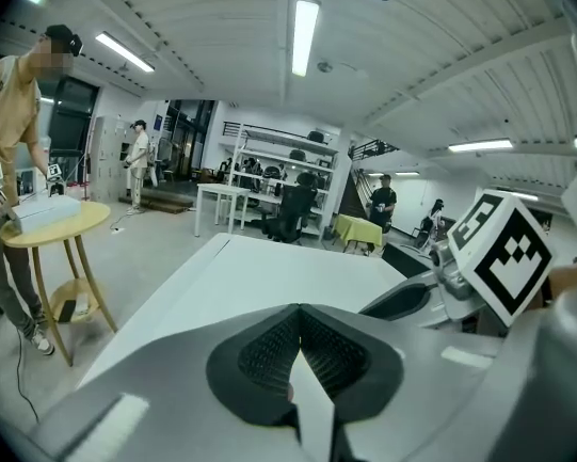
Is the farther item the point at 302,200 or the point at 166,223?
the point at 166,223

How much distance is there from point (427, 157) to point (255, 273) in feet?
16.686

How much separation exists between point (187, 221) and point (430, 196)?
644.5cm

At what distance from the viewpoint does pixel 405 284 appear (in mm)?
158

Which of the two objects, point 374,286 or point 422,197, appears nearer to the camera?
point 374,286

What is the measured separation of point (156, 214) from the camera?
2605 millimetres

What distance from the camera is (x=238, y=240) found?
0.466 meters

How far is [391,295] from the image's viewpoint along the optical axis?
163mm

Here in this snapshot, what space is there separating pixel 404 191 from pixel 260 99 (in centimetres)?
541.5

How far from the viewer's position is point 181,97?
2777 millimetres

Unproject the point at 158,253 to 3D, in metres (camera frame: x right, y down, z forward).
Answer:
(-1.522, 0.268, 1.608)

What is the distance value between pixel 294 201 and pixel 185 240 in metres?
1.598

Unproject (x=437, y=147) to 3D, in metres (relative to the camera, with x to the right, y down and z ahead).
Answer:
(3.651, -2.055, 2.736)

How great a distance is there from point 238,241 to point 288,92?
3628 mm

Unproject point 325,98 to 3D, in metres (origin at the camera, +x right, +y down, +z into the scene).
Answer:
(0.710, -2.655, 2.599)

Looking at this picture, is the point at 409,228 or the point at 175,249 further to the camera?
the point at 409,228

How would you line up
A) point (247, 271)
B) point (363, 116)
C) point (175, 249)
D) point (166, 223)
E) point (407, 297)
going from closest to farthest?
point (407, 297), point (247, 271), point (175, 249), point (166, 223), point (363, 116)

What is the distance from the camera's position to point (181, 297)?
0.220 m

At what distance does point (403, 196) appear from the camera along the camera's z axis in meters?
4.909

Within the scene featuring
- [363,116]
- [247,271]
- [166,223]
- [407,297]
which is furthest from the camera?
[363,116]

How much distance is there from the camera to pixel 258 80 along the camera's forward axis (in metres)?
2.358

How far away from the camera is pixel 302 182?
170.1 centimetres

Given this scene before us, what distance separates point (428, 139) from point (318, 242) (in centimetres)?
354.2
